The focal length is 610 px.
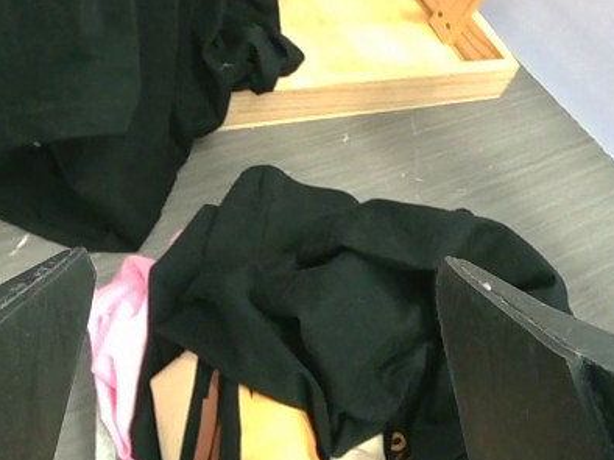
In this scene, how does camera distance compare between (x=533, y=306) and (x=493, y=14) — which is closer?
(x=533, y=306)

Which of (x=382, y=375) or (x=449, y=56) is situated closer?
(x=382, y=375)

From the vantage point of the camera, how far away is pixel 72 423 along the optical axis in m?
0.416

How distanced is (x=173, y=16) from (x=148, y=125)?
8.8 cm

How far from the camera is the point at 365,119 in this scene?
68.2 cm

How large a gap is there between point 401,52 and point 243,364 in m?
0.576

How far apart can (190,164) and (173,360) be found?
11.22 inches

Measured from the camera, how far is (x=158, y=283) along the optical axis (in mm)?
345

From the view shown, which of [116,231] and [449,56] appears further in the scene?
[449,56]

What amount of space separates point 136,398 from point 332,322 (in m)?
0.127

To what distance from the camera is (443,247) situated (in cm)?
30.3

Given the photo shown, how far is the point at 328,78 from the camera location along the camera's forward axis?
2.047 ft

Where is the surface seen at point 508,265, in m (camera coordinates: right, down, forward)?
(0.098, 0.017, 0.305)

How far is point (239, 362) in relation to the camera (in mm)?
288

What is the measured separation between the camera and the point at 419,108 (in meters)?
0.719

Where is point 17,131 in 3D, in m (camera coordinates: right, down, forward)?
(-0.157, -0.053, 0.321)

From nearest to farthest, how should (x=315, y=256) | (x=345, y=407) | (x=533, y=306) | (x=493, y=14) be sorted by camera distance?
(x=533, y=306) < (x=345, y=407) < (x=315, y=256) < (x=493, y=14)

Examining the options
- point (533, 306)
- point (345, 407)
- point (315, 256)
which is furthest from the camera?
point (315, 256)

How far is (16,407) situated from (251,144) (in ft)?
1.711

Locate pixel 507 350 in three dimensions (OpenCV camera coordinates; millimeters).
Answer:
(35, 21, 110)

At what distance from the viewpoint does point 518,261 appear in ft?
1.000

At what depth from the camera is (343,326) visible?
286 mm

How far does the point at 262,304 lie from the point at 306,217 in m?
0.084
